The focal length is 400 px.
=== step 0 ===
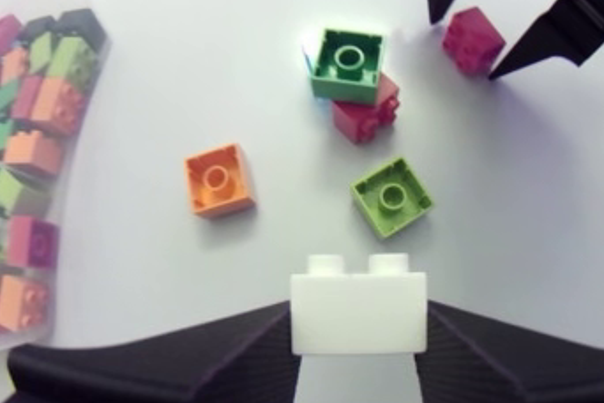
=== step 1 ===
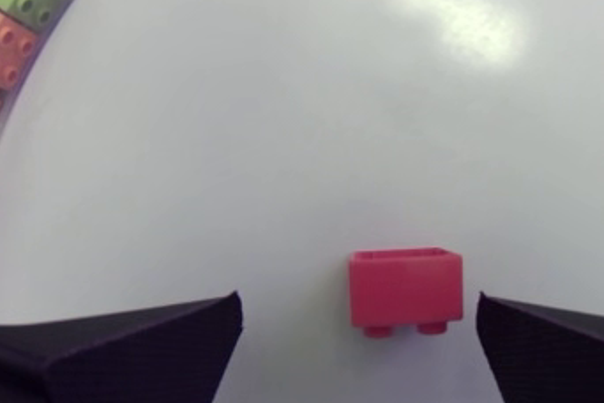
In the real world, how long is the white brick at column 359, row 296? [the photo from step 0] Around 3.3 cm, longest side.
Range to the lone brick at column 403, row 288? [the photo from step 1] Approximately 10.8 cm.
